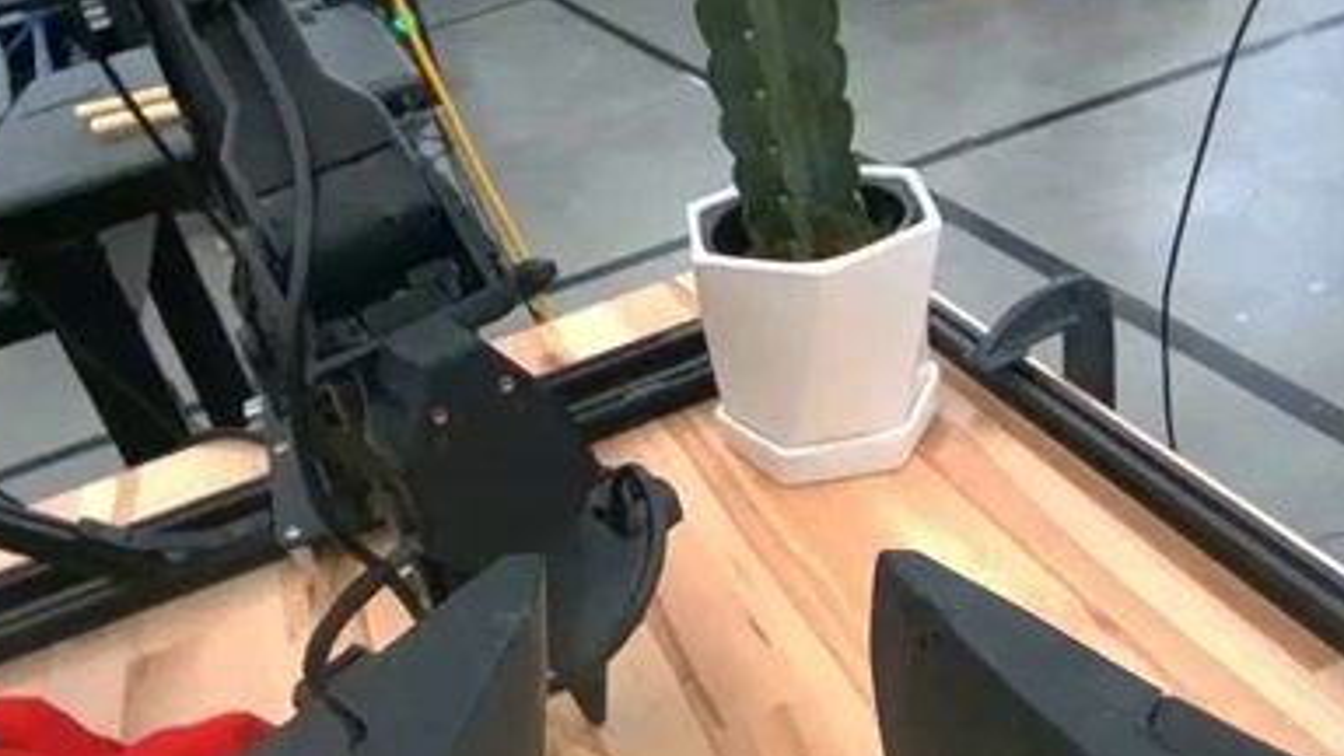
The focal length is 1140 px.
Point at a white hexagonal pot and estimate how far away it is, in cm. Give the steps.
Position in the image: (824, 376)
Edges: (713, 346), (927, 310)
Apparent size = √((927 − 713)² + (346 − 310)²) = 217 px
Physical size ≈ 11.5 cm
Depth = focal length × physical size ÷ apparent size = 1140 × 11.5 ÷ 217 = 60.4 cm
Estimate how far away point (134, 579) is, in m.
0.678
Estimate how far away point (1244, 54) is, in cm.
329.5
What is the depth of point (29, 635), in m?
0.672
